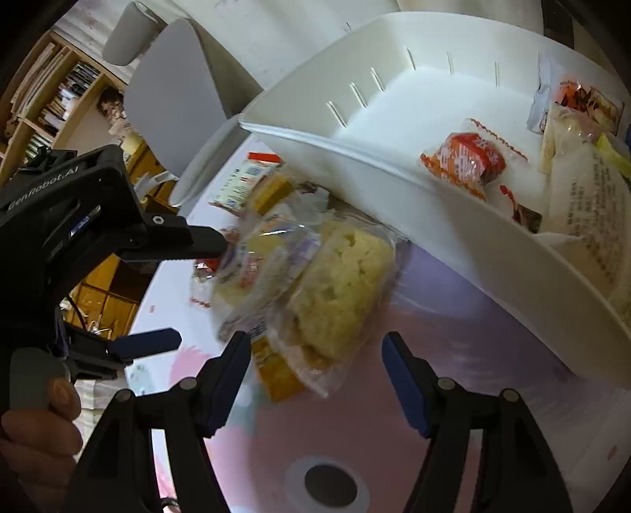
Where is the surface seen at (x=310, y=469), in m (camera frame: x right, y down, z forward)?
(-0.004, 0.144, 0.134)

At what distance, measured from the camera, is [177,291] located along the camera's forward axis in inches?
10.93

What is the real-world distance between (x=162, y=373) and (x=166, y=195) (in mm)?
903

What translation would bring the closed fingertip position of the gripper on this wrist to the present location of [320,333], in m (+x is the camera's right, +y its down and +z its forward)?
(0.001, -0.002, 0.005)

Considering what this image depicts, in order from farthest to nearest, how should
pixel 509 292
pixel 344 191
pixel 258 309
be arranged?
pixel 344 191 → pixel 258 309 → pixel 509 292

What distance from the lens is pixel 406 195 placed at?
0.093 m

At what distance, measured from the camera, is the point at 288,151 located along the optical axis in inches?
6.10

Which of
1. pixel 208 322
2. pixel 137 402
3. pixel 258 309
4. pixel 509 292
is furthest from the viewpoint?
pixel 208 322

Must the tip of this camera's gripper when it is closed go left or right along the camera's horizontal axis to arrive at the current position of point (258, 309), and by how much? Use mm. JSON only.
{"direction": "left", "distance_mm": 35}

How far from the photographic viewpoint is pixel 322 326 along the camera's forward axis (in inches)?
5.30

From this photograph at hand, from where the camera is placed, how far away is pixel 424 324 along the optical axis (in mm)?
137

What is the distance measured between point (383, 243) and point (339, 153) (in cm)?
6.0

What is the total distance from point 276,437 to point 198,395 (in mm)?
123

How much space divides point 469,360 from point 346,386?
0.081 metres

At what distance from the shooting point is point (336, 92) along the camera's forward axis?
0.197 meters

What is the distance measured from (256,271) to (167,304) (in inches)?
9.08

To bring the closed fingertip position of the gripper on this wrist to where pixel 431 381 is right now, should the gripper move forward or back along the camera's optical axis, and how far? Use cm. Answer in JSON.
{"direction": "back", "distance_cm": 5.3}

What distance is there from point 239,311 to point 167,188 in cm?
101.9

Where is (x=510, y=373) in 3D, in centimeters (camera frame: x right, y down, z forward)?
(11.5, 6.0, 10.0)

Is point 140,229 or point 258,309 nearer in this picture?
point 140,229

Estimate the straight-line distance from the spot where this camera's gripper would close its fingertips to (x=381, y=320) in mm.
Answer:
47

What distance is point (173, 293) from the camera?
28.0 cm

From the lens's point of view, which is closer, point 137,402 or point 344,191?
point 137,402

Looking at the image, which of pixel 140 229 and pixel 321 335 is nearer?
pixel 140 229

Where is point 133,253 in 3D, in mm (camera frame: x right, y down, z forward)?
(-80, -8, 83)

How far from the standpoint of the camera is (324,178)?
166 millimetres

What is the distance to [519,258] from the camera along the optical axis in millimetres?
61
